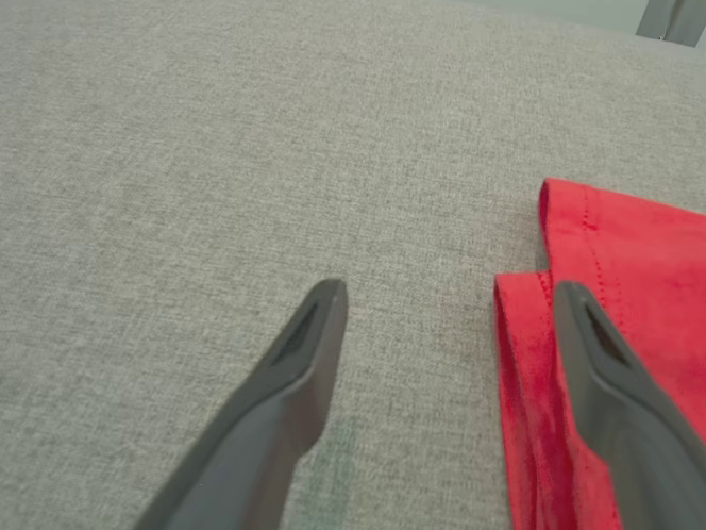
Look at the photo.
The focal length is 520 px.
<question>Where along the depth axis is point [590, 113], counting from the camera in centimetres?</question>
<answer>23.1 centimetres</answer>
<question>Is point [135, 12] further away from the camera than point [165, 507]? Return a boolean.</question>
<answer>true</answer>
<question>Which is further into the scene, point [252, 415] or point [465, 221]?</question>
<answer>point [465, 221]</answer>
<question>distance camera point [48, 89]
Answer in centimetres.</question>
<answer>23.8 centimetres</answer>
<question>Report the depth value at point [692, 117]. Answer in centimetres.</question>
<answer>23.3 centimetres</answer>
